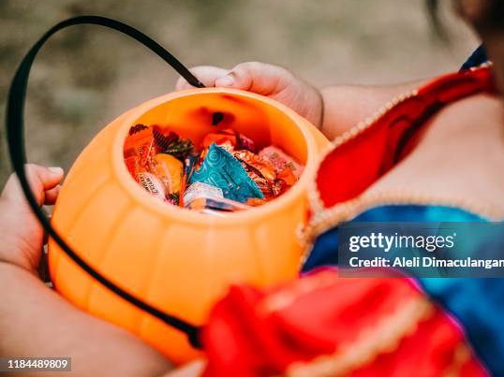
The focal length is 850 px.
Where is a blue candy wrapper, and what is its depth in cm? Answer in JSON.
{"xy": [226, 175], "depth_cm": 59.4}
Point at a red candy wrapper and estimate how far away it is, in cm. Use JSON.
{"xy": [140, 152], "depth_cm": 59.2}
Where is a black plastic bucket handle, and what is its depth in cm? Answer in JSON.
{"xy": [20, 152], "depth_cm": 51.3}
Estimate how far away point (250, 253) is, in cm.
51.9
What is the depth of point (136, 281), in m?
0.520
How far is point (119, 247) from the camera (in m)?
0.523
